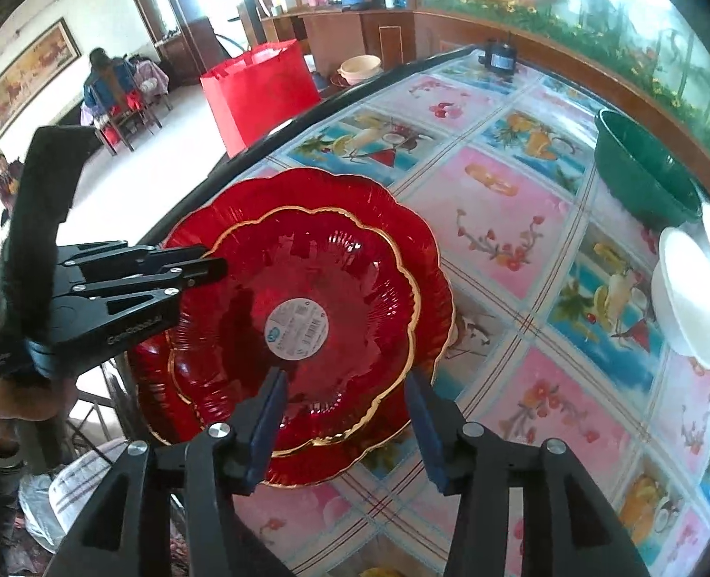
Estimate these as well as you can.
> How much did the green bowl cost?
The photo can't tell me that.
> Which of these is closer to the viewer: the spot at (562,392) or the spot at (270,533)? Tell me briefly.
Looks like the spot at (270,533).
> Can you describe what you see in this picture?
Two scalloped red plates with gold rims sit one on the other on a table with a colorful patterned cover, with a red bag, a green bowl and a white bowl nearby and black gripper parts in view.
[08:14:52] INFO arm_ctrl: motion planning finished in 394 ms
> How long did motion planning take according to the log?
394 ms
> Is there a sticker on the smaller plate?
Yes, there is.
